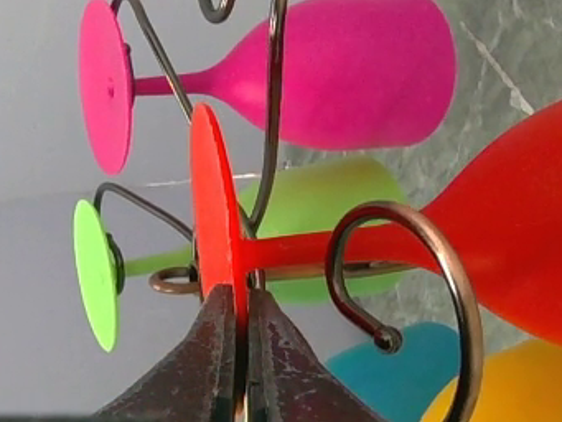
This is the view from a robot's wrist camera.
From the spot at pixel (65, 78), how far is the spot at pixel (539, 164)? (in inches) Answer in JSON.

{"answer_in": 19.5}

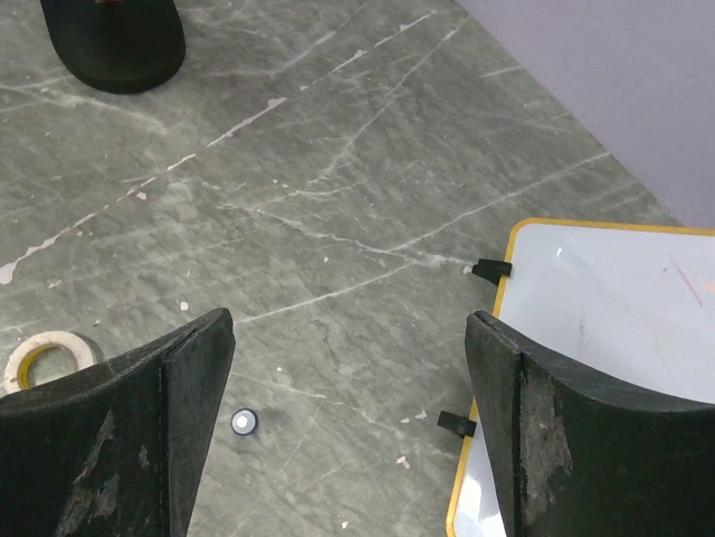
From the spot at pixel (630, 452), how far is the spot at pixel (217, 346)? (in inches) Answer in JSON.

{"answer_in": 4.3}

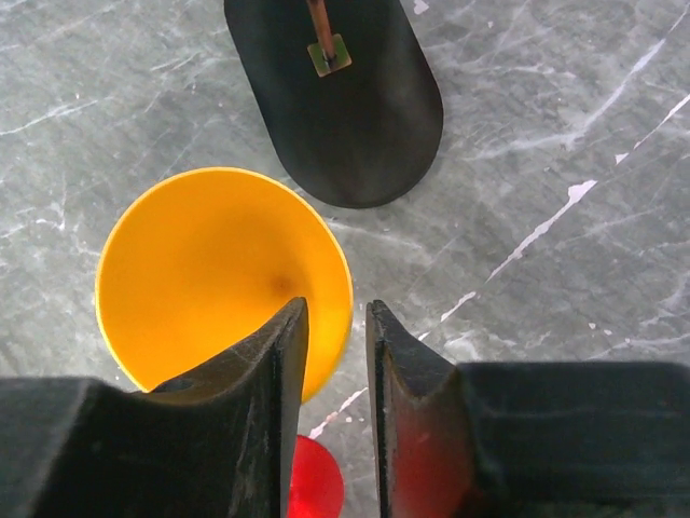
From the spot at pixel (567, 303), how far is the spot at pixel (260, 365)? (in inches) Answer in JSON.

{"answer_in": 10.2}

